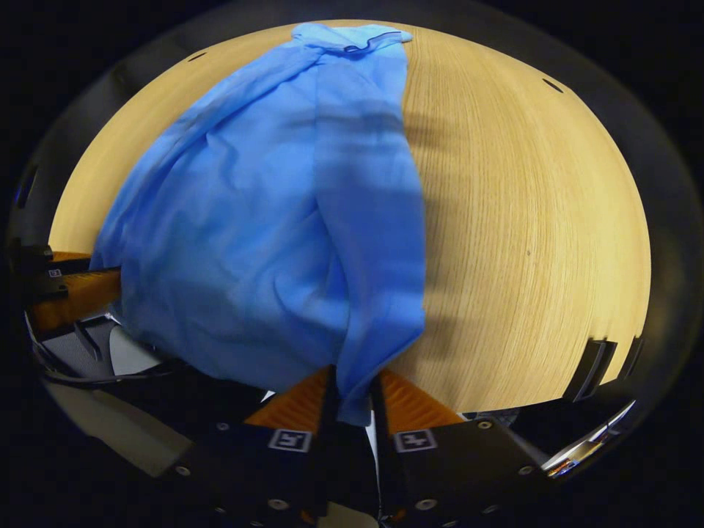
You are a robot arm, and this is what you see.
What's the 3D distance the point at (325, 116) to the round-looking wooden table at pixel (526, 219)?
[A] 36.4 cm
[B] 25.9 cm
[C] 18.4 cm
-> C
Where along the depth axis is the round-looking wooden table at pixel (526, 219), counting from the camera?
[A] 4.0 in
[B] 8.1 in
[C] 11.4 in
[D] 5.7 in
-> D
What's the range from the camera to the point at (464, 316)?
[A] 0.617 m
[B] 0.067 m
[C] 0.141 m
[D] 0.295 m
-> C
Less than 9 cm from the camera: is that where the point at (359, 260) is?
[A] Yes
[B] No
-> B
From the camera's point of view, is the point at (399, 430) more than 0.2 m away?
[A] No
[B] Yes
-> A
